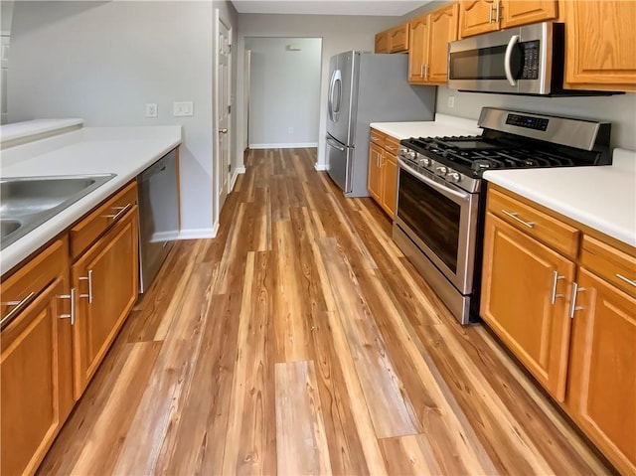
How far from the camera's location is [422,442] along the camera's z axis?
175 cm

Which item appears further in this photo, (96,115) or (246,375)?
(96,115)

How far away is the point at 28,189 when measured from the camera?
2082mm

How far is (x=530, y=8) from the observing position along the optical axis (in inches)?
102

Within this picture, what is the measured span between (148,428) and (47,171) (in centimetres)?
128

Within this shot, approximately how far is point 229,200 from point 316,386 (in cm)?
356

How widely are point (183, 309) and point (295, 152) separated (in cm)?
655

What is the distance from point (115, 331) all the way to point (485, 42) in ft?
8.65

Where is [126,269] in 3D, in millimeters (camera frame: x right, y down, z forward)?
(-915, 152, 2377)

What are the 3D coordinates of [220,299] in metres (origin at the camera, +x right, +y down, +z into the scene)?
(-0.57, 0.36, 2.91)

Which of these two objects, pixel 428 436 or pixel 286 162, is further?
pixel 286 162

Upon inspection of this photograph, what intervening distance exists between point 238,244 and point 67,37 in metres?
1.89

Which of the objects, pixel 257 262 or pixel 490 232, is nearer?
pixel 490 232

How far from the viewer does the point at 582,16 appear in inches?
86.0

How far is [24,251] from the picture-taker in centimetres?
126

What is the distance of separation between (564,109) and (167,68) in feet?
8.82

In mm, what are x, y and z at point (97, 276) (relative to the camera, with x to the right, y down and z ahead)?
(-851, 150, 1922)

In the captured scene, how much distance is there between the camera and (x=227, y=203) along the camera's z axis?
17.1ft

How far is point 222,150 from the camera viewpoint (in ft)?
15.5

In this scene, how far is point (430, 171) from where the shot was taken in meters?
2.96

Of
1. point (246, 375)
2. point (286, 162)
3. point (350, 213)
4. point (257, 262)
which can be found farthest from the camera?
point (286, 162)

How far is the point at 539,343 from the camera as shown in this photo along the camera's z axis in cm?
193

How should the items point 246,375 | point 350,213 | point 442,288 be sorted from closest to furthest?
point 246,375, point 442,288, point 350,213
